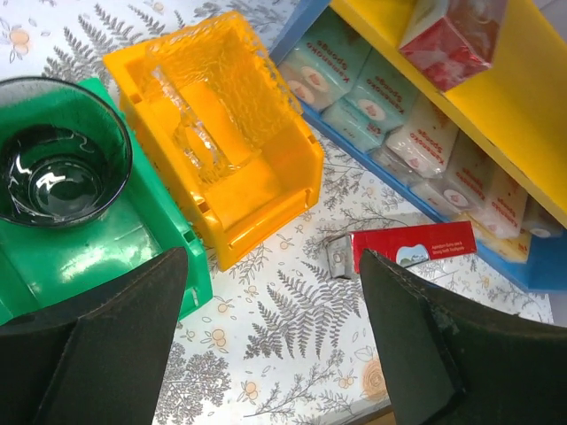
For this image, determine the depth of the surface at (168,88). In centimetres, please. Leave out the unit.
23.2
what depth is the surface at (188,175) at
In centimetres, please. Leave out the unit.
24.7
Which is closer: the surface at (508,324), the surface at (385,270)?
surface at (508,324)
